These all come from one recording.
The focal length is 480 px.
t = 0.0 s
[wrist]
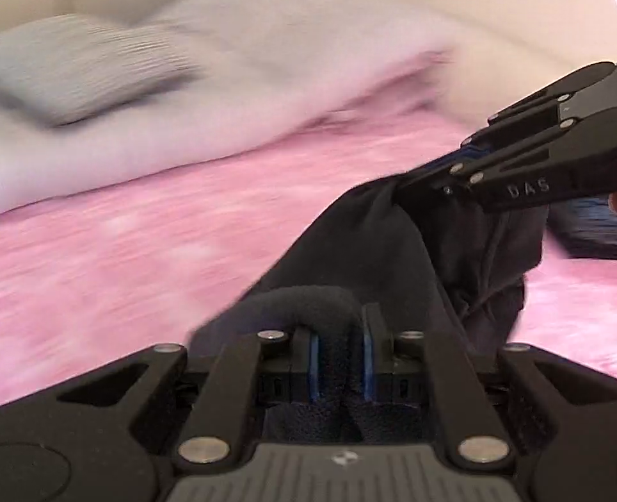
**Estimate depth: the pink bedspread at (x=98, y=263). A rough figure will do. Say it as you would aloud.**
Sixty-one centimetres.

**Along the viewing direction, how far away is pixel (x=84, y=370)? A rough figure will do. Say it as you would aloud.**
Forty-eight centimetres.

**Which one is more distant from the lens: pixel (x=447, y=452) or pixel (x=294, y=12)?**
Pixel (x=294, y=12).

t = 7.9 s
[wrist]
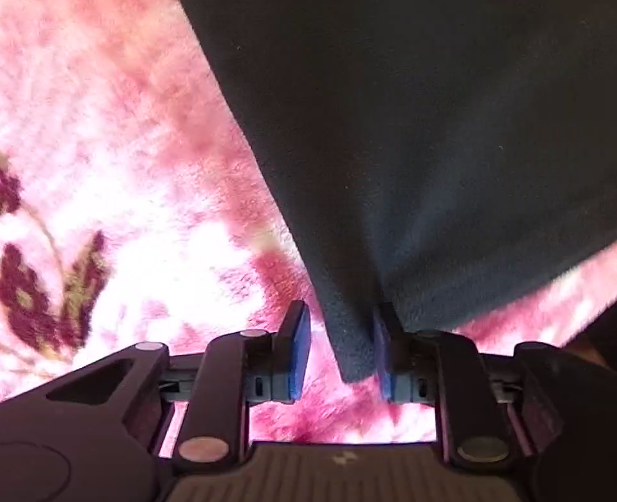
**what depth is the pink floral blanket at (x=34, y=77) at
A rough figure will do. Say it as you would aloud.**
Twenty-one centimetres.

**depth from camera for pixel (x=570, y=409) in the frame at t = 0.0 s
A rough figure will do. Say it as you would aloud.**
Seven centimetres.

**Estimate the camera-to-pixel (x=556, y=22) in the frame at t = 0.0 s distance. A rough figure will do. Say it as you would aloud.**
One hundred eight centimetres.

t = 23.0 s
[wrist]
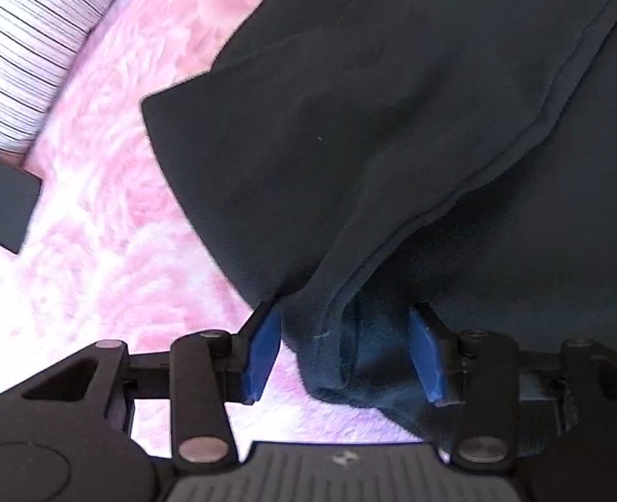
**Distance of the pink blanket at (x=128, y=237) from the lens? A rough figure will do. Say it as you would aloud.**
Twenty-nine centimetres.

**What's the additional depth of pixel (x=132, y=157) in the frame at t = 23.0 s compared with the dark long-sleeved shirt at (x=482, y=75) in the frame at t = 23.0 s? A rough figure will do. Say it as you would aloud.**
Fifteen centimetres.

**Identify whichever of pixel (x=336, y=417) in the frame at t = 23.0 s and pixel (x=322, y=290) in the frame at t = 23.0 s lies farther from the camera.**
Pixel (x=336, y=417) in the frame at t = 23.0 s.

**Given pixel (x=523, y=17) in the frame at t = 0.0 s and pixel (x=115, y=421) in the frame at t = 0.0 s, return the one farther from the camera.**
Pixel (x=523, y=17) in the frame at t = 0.0 s.

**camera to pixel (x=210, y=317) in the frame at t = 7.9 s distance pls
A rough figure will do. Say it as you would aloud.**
Nineteen centimetres.

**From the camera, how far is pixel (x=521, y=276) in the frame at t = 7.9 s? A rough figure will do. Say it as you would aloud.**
Seventeen centimetres.

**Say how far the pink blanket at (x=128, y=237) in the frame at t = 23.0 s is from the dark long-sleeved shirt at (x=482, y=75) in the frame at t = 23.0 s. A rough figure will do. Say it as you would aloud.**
Twenty-three centimetres.

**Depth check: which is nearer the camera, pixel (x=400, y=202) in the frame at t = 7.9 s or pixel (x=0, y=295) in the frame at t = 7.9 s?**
Pixel (x=400, y=202) in the frame at t = 7.9 s.

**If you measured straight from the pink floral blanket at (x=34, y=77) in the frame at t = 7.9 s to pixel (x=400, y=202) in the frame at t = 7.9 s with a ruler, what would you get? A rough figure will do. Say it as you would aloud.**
Nineteen centimetres.

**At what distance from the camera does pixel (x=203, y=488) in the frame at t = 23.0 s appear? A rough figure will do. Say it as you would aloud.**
Six centimetres.

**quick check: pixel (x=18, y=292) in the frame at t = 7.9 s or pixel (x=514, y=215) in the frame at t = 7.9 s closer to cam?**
Pixel (x=514, y=215) in the frame at t = 7.9 s.

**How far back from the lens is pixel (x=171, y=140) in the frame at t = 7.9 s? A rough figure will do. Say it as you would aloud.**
Nineteen centimetres.

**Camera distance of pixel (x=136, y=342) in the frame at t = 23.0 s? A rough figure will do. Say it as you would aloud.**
Twenty-six centimetres.

